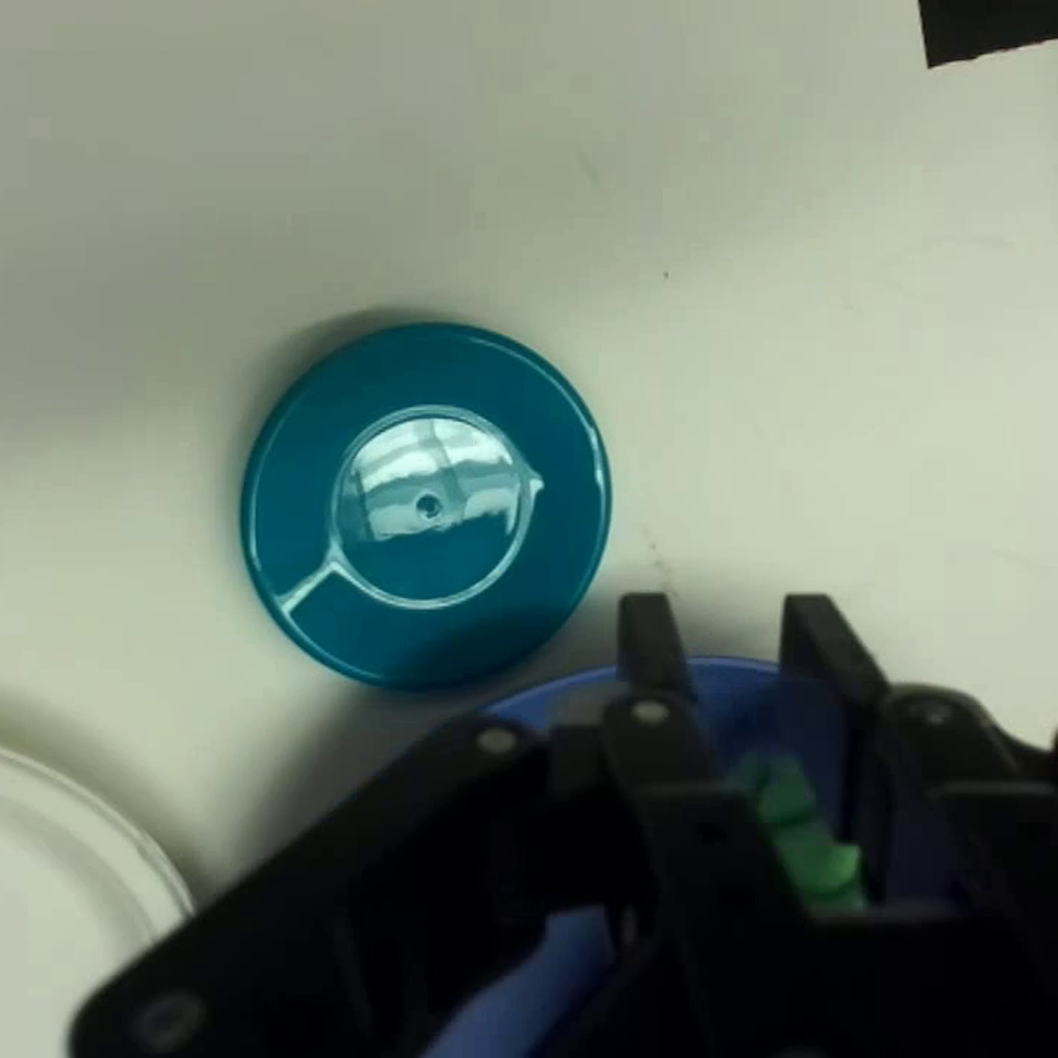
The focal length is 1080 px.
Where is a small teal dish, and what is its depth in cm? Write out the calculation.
Position in the image: (426, 490)
Endpoints: (241, 506), (609, 506)
Size in the image = 609 - 241 = 368 px
Physical size ~ 9.7 cm
Depth = focal length * physical size / size in the image = 1080 * 9.7 / 368 = 28.5 cm
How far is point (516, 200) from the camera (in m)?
0.283
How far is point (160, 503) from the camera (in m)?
0.273
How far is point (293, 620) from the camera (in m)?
0.279
